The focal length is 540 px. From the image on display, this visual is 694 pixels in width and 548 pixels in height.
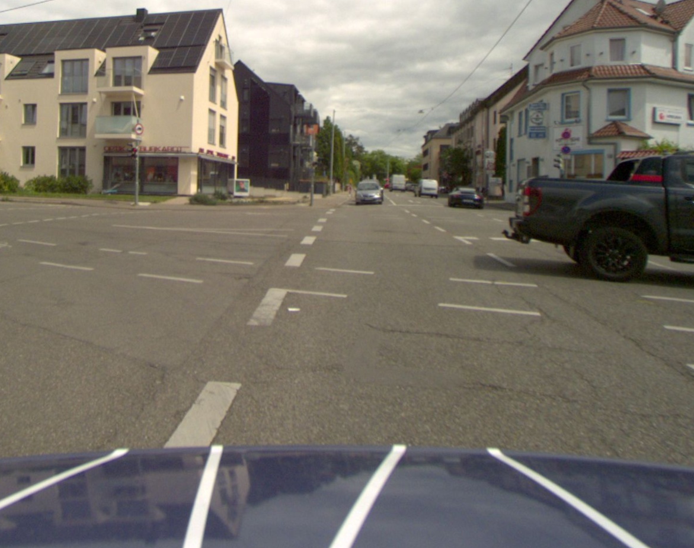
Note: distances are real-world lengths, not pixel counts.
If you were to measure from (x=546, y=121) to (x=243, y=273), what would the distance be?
3171 centimetres

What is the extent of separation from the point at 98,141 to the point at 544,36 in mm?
29925

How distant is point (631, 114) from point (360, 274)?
95.8 ft

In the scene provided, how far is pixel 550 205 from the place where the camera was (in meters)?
8.56

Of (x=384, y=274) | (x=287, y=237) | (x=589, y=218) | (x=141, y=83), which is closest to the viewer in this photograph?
(x=589, y=218)

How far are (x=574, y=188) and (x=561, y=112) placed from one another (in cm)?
2831

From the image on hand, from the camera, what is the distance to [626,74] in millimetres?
32051

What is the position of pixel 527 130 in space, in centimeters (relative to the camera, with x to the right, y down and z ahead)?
(1182, -1013, 4021)

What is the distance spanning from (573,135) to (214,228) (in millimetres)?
21519

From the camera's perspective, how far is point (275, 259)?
32.7 feet

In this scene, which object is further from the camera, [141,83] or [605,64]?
[605,64]

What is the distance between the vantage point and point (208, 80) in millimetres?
31435

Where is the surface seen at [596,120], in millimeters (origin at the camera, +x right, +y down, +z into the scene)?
(13044, -8633, 32708)

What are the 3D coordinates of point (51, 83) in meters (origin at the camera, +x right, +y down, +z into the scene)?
(-18.49, -11.59, 29.25)

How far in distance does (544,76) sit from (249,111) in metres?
23.0

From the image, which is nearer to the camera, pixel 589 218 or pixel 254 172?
pixel 589 218

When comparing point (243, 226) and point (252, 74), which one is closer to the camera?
point (243, 226)

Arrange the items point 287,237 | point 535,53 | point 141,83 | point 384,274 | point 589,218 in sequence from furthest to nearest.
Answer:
point 535,53, point 141,83, point 287,237, point 384,274, point 589,218

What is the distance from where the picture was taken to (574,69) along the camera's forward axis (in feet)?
110

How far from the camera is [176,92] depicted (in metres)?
29.1

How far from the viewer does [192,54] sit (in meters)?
30.0

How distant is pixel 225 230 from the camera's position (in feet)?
48.1

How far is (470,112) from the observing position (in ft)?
251
